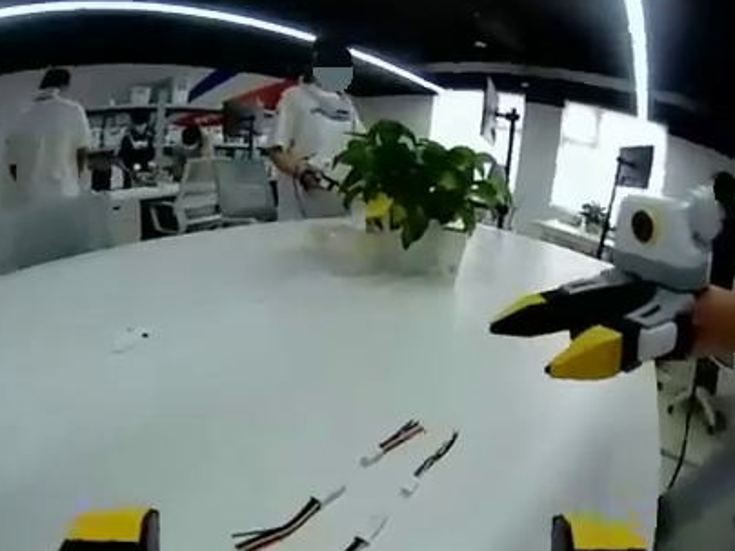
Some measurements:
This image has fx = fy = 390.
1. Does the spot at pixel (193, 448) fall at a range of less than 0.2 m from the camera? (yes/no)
no
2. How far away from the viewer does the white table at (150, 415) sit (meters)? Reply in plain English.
Close to 0.291 m.
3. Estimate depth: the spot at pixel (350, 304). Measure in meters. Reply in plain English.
Roughly 0.608 m.
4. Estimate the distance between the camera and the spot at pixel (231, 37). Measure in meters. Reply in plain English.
Somewhere near 4.596 m.
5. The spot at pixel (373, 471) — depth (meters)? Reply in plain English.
The spot at pixel (373, 471) sits about 0.267 m away.
